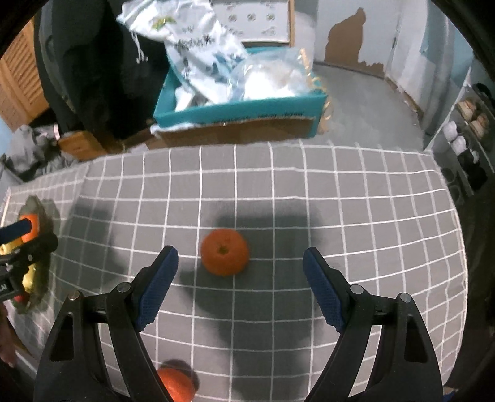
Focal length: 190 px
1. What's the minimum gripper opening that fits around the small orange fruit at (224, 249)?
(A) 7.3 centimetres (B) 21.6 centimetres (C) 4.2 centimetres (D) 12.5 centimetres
C
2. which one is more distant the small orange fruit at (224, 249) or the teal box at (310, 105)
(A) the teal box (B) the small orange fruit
A
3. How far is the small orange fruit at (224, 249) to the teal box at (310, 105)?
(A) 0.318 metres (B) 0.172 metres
A
